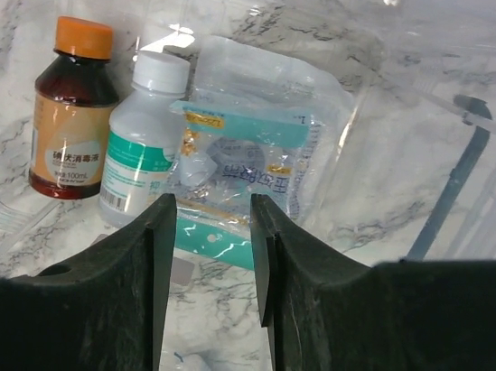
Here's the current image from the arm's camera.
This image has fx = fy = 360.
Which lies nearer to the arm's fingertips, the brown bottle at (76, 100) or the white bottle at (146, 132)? The white bottle
